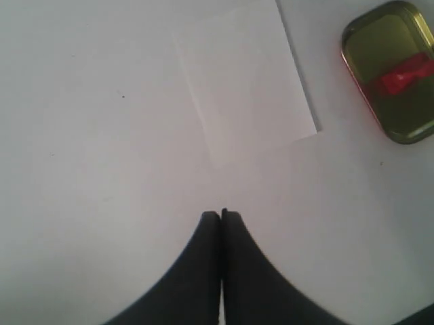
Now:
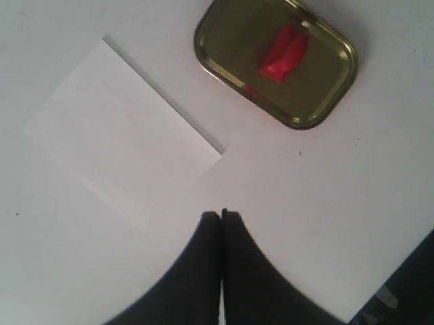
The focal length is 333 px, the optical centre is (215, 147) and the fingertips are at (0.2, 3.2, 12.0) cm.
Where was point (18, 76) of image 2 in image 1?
out of view
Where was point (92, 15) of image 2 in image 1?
out of view
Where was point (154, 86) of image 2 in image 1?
[292, 50]
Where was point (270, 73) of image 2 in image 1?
[396, 80]
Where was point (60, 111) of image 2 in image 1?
[206, 34]
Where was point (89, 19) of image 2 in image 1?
out of view
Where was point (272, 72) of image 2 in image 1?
[399, 80]
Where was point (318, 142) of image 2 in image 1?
[403, 160]
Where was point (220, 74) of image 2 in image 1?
[350, 64]
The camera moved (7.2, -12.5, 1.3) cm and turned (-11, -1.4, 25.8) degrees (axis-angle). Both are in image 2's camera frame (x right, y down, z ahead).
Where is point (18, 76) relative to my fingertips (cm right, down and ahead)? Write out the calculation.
Same point in image 1: out of view, so can't triangulate
Estimated depth ≈ 28.4 cm
Right of the camera ≈ -16.6 cm
Down from the camera ≈ -6.0 cm
From the fingertips = (right, down, depth) − fingertips = (-16.6, -6.0, 28.4) − (0.2, 3.2, 12.0) = (-16.8, -9.2, 16.4) cm
Between the fingers? no
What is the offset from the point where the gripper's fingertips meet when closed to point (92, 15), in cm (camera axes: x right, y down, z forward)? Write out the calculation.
Same point in image 1: out of view, so can't triangulate
Estimated depth ≈ 27.5 cm
Right of the camera ≈ -10.1 cm
Down from the camera ≈ -10.7 cm
From the fingertips = (right, down, depth) − fingertips = (-10.1, -10.7, 27.5) − (0.2, 3.2, 12.0) = (-10.3, -13.9, 15.5) cm
Between the fingers? no
